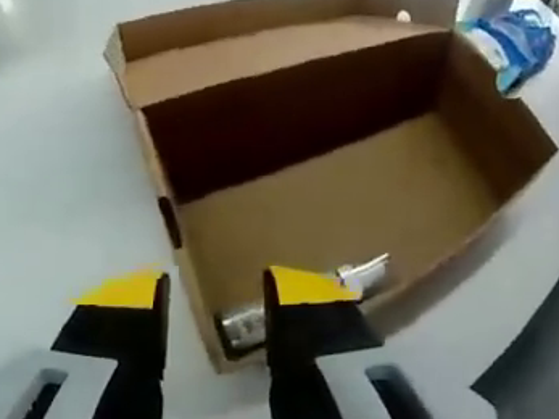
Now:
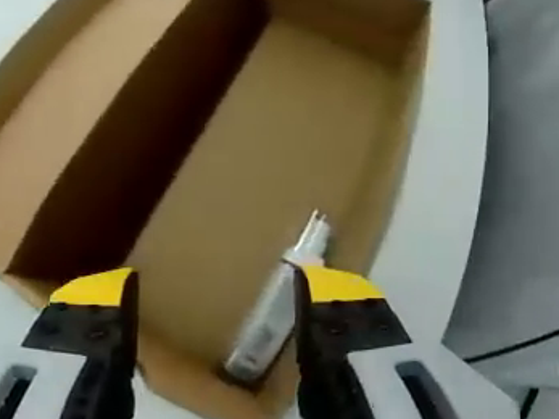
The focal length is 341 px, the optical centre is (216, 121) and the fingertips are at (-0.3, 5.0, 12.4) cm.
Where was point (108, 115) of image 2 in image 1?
[272, 76]
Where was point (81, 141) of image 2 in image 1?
[239, 77]
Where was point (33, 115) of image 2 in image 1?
[213, 52]
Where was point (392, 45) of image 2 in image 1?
[505, 171]
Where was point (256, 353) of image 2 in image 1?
[255, 327]
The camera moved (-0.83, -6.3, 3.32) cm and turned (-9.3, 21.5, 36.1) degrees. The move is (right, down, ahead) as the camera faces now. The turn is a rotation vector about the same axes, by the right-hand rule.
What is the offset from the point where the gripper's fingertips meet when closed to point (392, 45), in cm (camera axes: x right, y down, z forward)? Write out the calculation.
Same point in image 1: (505, 171)
Lens distortion: too large to triangulate
Depth by eye ≈ 25.9 cm
Right of the camera ≈ 15.0 cm
Down from the camera ≈ -6.4 cm
From the fingertips = (right, down, depth) - fingertips = (15.0, -6.4, 25.9) - (-0.3, 5.0, 12.4) = (15.3, -11.4, 13.5) cm
Would closing now pinch that exact spot? no
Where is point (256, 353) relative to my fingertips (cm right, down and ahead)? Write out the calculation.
Same point in image 1: (255, 327)
Lens distortion: too large to triangulate
Depth by eye ≈ 16.4 cm
Right of the camera ≈ 2.3 cm
Down from the camera ≈ 13.6 cm
From the fingertips = (right, down, depth) - fingertips = (2.3, 13.6, 16.4) - (-0.3, 5.0, 12.4) = (2.6, 8.6, 4.0) cm
Would closing now pinch that exact spot? no
